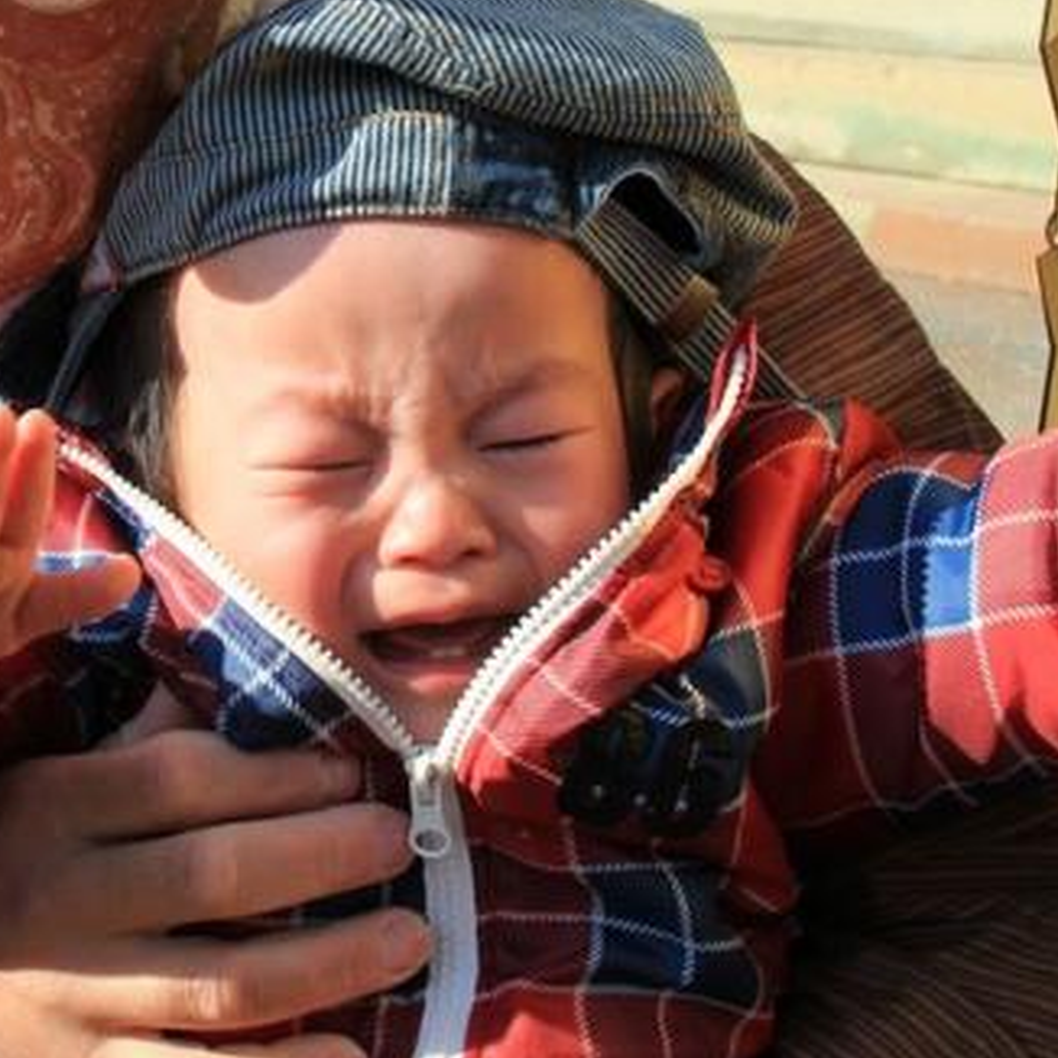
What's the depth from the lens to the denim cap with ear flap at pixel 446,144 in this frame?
1203mm
